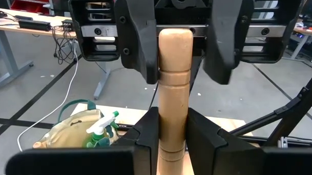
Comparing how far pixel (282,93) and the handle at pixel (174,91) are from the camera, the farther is pixel (282,93).
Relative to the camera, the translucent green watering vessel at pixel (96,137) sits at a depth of 1.4 feet.
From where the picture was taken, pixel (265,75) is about 11.1 feet away.
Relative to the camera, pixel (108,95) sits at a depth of 7.2 feet.
